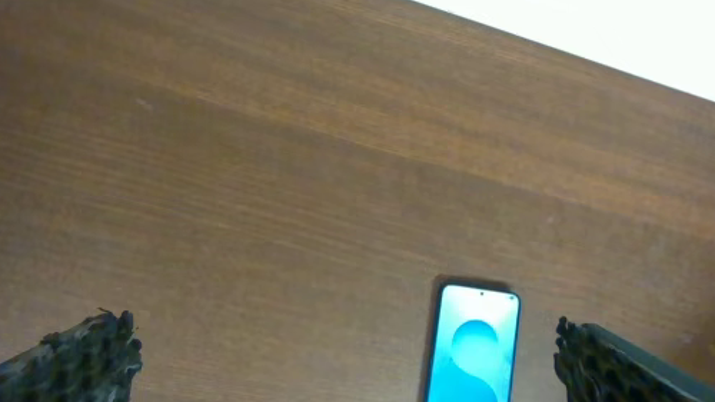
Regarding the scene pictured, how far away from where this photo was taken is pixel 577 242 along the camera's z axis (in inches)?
17.70

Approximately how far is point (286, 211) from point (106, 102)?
0.174 m

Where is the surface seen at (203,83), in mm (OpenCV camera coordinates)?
(-132, -101, 395)

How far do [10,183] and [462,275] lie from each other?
0.382m

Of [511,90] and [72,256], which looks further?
[511,90]

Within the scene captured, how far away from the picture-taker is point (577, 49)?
458mm

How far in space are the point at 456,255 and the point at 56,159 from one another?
1.136ft

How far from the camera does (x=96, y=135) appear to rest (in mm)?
375

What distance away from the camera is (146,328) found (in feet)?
1.217

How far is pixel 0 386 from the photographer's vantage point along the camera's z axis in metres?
0.064

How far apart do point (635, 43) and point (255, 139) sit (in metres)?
0.365

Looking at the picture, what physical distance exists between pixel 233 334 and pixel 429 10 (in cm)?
34.3

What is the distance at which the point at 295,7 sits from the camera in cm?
41.6

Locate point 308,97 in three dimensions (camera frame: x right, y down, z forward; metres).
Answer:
(-0.044, -0.092, 0.412)

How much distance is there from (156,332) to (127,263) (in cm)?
5.9

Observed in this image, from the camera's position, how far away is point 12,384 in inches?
2.58

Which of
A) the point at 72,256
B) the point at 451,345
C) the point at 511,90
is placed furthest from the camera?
the point at 511,90

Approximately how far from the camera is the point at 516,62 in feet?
1.489

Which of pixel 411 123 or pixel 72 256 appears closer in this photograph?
pixel 72 256

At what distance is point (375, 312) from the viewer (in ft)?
1.335

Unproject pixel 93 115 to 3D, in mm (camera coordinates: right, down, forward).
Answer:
(-217, -71, 376)

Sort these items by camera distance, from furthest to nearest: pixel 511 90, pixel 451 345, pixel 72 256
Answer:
1. pixel 511 90
2. pixel 451 345
3. pixel 72 256
